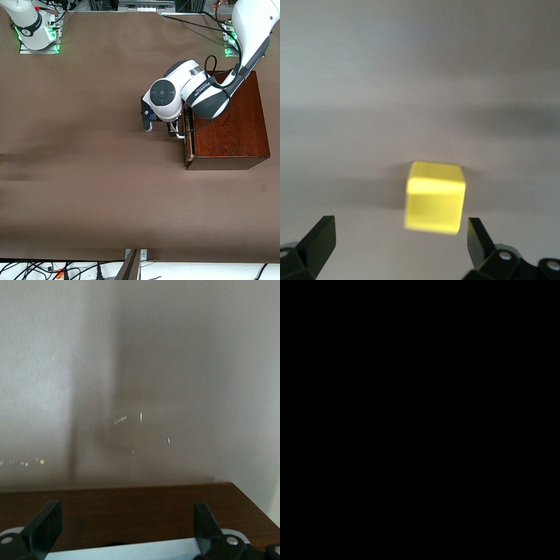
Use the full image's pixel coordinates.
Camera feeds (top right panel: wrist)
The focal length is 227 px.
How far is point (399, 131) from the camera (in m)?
0.237
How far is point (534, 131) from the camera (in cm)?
22.7
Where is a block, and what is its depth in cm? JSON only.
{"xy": [434, 197], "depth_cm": 20.1}
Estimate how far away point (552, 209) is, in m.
0.245
